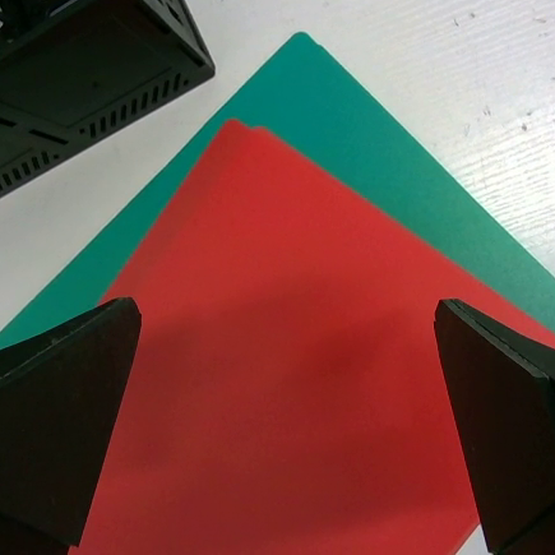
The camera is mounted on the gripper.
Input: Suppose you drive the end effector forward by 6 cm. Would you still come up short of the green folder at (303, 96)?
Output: Yes.
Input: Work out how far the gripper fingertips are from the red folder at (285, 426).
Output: 4.0 in.
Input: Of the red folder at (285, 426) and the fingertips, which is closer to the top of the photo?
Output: The fingertips.
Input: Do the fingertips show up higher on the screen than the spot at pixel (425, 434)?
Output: Yes.
